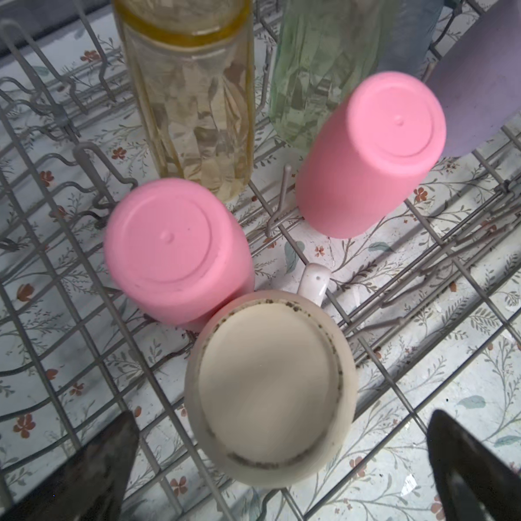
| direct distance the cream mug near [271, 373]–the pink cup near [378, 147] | 12 cm |
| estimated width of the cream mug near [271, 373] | 8 cm |
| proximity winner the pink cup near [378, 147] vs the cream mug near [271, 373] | The cream mug |
